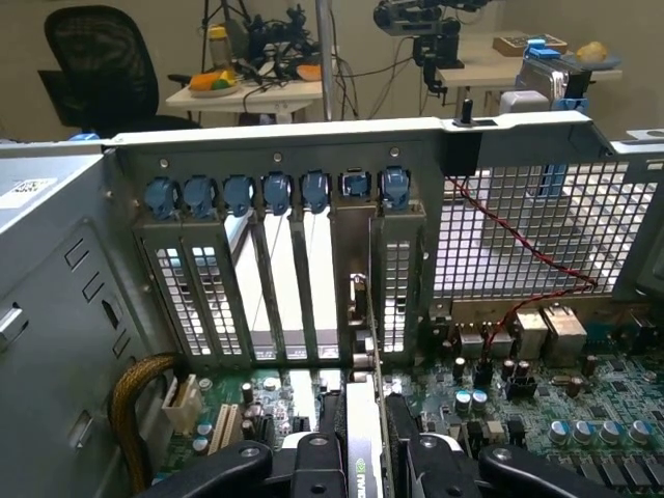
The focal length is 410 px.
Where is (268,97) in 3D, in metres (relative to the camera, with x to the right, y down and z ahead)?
(-0.230, -0.573, 1.486)

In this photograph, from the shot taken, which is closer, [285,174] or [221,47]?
[285,174]

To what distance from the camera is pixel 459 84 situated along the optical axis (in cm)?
150.6

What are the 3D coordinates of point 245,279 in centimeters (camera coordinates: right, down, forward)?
(-7.7, 2.3, 36.6)

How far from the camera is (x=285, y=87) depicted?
1.557m

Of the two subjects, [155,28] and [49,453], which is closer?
[49,453]

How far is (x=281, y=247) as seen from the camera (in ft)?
1.358

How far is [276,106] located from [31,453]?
1491 millimetres

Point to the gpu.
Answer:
[362, 442]

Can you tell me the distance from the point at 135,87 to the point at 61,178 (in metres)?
2.467

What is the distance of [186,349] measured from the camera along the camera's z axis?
0.256 metres

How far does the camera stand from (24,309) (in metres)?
0.142

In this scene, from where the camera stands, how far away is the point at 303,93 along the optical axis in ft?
4.869

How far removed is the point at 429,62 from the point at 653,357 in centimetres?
173.4

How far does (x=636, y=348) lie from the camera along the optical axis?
25.6 centimetres

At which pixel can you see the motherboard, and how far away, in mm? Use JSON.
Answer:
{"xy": [540, 407], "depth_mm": 231}

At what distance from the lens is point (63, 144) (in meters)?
0.194

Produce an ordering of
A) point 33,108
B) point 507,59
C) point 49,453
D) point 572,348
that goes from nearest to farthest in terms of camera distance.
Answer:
point 49,453
point 572,348
point 507,59
point 33,108

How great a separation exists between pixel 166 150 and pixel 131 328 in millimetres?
92
